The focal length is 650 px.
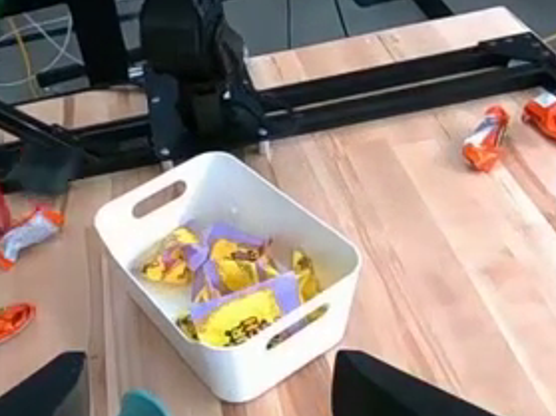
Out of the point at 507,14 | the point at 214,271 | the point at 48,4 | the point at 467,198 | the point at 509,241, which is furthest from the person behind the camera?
the point at 48,4

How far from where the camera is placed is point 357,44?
86.9cm

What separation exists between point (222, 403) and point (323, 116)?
37.1 centimetres

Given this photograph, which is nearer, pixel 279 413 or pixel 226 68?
pixel 279 413

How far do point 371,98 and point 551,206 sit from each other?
226 mm

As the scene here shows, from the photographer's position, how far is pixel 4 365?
0.514 metres

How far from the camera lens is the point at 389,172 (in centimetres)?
68.3

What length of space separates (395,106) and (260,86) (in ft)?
0.550

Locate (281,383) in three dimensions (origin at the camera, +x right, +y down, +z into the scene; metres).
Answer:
(0.002, 0.135, 0.497)

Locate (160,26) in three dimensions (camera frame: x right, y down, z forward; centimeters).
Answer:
(-11.2, -16.9, 61.2)

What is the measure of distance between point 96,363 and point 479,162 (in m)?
0.411

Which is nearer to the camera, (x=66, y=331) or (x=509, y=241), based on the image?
(x=66, y=331)

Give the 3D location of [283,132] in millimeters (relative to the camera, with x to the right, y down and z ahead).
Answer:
(3, -82, 734)

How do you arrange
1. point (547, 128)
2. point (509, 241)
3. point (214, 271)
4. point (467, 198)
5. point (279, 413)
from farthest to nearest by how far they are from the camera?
point (547, 128)
point (467, 198)
point (509, 241)
point (214, 271)
point (279, 413)

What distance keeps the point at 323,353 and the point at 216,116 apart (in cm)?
30.0

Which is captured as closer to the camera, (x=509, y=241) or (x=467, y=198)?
(x=509, y=241)

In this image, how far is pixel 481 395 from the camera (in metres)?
0.486

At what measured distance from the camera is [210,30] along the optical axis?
0.633 meters

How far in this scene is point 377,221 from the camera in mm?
629

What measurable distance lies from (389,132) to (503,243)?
0.188 metres

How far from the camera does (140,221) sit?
563 millimetres

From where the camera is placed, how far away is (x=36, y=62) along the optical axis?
8.658 feet

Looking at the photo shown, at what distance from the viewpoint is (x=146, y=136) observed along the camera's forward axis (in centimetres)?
72.8
